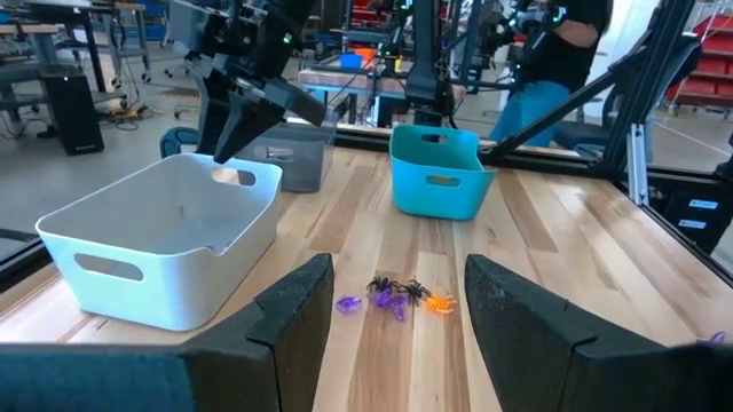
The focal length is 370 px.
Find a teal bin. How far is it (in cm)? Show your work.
Location: (441, 179)
Edge pixels: (392, 167), (493, 179)
Size in the image = √((493 - 392)² + (179 - 167)²) = 102 px
True size ≈ 13.0 cm
Distance from the camera = focal length · true size / size in the image = 370 · 13.0 / 102 = 47.2 cm
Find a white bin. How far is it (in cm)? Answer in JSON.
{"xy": [158, 242], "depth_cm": 41.0}
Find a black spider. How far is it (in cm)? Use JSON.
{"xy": [414, 287], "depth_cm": 37.6}
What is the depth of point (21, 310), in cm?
31.1
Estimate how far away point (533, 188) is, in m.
0.652
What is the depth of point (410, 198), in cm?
50.2
